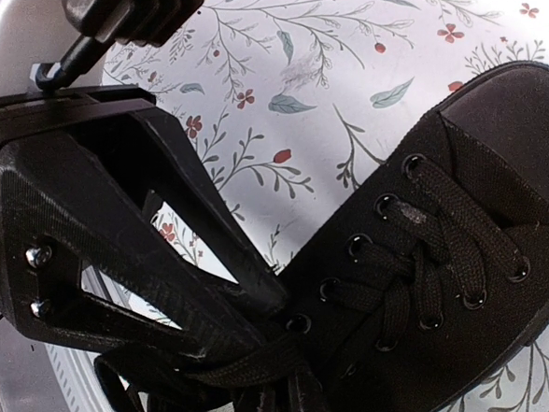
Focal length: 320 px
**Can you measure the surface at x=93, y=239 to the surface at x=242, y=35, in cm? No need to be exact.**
21 centimetres

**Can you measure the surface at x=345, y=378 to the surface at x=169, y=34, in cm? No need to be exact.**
12 centimetres

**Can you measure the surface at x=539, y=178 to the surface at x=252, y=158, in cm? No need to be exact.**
15 centimetres

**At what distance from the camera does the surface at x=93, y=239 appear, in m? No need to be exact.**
0.06 metres

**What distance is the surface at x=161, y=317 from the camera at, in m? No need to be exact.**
0.20 metres

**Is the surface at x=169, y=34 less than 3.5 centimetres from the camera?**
No

